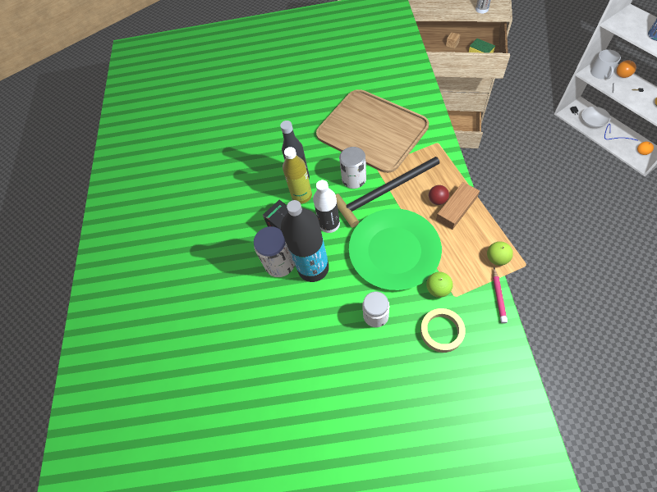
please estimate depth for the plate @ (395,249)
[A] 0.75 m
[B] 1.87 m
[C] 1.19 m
[C] 1.19 m

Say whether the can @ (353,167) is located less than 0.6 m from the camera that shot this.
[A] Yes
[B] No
[B] No

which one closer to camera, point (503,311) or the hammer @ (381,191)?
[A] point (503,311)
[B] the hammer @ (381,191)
[A] point (503,311)

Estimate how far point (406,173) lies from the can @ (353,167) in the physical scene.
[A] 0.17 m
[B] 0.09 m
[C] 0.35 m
[A] 0.17 m

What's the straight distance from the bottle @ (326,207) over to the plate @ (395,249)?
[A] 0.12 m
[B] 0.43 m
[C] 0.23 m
[C] 0.23 m

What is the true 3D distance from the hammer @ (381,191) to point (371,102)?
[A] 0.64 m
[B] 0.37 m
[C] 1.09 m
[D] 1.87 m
[B] 0.37 m

